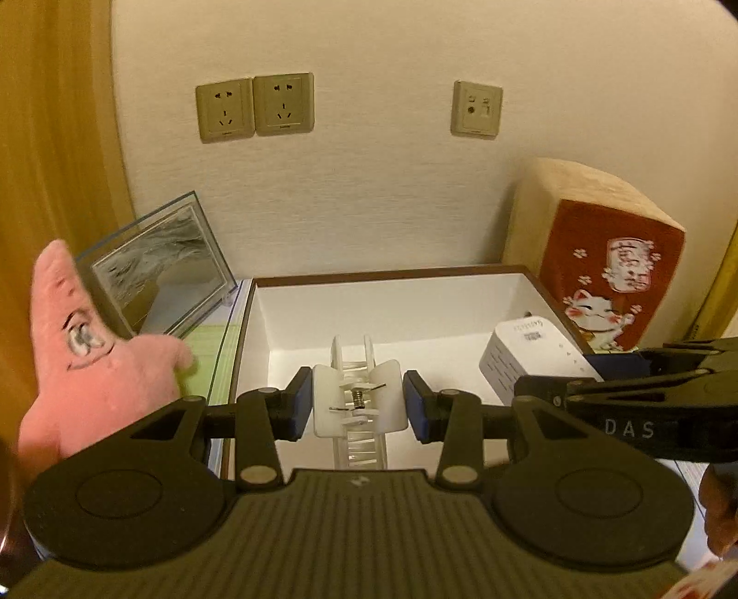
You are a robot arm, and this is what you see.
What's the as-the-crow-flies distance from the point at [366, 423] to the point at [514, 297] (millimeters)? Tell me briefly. About 375 mm apart.
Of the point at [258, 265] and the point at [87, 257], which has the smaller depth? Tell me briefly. the point at [87, 257]
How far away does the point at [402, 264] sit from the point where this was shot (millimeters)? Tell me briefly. Somewhere near 613 mm.
